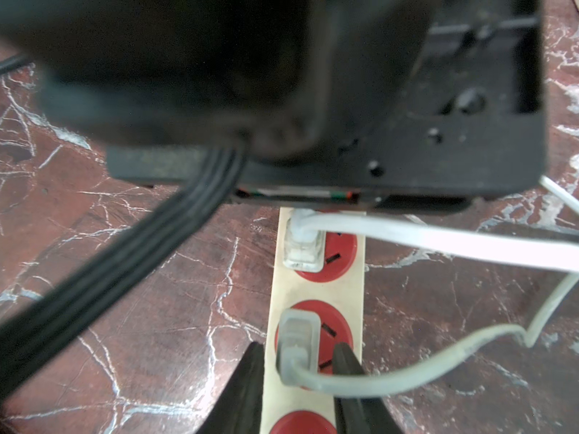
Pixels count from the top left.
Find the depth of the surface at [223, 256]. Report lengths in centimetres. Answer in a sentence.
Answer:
From where the picture was taken, the surface at [223, 256] is about 15.8 cm away.
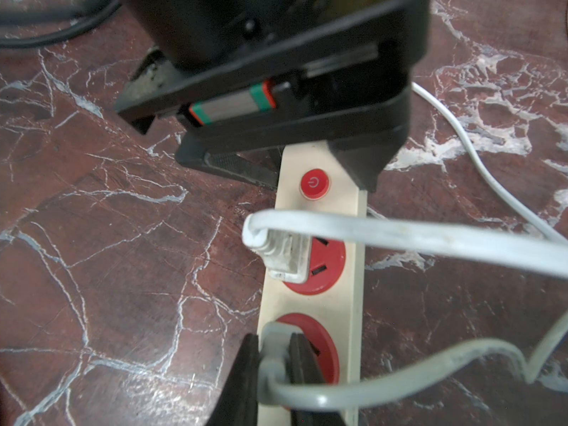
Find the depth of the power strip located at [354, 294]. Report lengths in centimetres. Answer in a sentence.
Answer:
From where the picture was taken, the power strip located at [354, 294] is about 11.2 cm away.
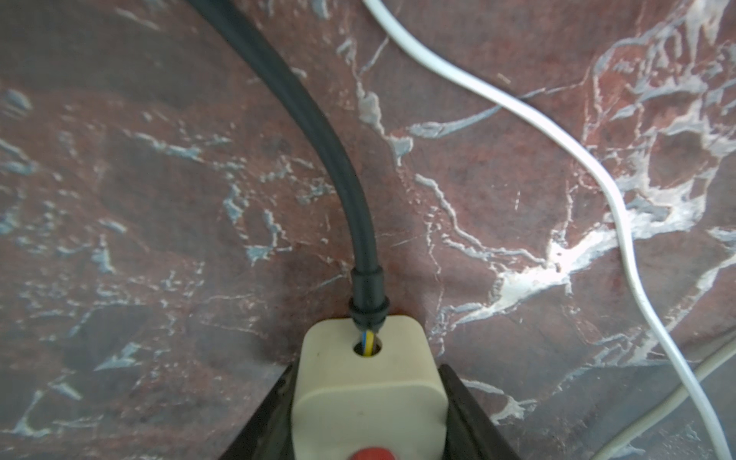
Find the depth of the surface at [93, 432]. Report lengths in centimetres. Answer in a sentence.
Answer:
From where the picture was taken, the surface at [93, 432] is about 9.5 cm away.
